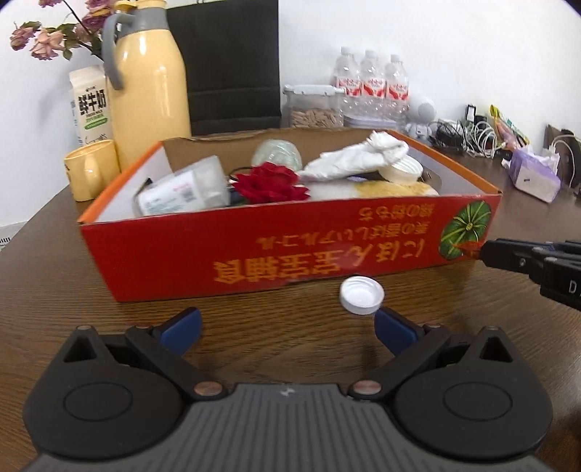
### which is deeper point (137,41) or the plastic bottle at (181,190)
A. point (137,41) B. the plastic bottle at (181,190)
A

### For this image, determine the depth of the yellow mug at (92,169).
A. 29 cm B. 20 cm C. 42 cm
A

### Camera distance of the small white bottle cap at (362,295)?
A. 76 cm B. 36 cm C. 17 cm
C

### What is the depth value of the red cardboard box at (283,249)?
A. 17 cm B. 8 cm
A

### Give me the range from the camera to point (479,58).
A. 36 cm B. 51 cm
B

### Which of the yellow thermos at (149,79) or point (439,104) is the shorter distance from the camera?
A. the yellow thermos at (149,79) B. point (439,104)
A

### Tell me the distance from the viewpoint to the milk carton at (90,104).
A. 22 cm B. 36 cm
B

